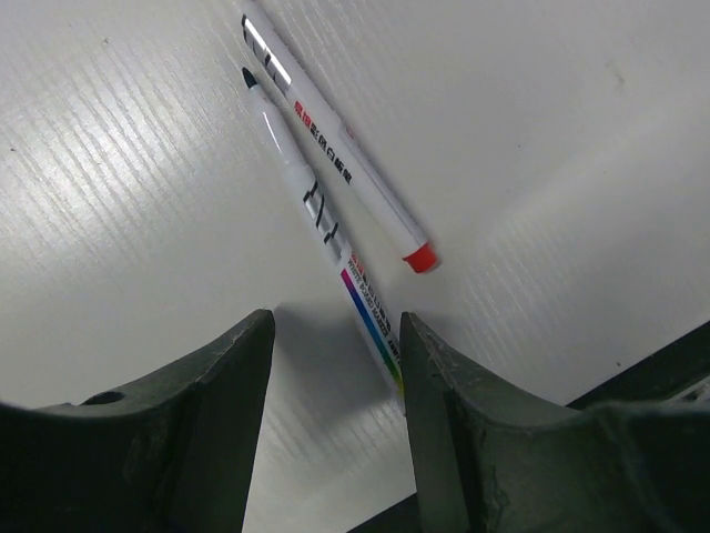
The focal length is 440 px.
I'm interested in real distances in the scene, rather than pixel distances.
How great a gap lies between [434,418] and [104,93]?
5.54 inches

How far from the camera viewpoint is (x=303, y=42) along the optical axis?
13.9 centimetres

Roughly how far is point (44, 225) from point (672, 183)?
21.8 cm

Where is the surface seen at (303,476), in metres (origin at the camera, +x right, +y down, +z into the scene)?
(-0.019, 0.079, 0.164)

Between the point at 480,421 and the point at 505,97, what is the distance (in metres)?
0.120

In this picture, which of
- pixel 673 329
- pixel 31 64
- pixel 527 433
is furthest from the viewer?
pixel 673 329

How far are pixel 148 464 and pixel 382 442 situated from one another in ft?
0.381

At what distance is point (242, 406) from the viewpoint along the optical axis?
0.358 feet

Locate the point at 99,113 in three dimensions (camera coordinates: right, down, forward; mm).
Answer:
(-83, -51, 141)

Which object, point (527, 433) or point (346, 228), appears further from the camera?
point (346, 228)

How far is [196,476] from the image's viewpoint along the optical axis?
7.8cm

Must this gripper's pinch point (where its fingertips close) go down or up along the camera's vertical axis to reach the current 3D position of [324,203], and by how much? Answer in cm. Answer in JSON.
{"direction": "up", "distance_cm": 4.1}

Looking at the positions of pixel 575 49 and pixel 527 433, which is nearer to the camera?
pixel 527 433

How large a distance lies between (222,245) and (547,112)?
11.9 centimetres

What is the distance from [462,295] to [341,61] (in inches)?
3.51

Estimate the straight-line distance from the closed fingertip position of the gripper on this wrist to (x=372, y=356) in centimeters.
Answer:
1.5

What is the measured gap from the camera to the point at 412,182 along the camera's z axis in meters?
0.148

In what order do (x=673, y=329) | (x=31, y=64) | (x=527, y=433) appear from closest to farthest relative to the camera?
(x=527, y=433)
(x=31, y=64)
(x=673, y=329)

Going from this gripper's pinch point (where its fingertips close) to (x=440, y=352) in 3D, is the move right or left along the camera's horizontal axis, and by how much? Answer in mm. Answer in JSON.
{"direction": "right", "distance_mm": 19}

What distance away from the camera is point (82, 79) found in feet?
0.455

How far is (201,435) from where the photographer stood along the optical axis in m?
0.081

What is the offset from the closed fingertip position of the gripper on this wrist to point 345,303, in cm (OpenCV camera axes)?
(-0.4, -0.7, 0.4)

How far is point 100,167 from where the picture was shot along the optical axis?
14.3 cm

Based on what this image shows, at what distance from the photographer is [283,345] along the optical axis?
155mm

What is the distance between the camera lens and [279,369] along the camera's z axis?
15.7cm

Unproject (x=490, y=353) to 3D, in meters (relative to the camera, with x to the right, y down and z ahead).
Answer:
(0.050, 0.031, 0.159)

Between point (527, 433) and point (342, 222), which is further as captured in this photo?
point (342, 222)
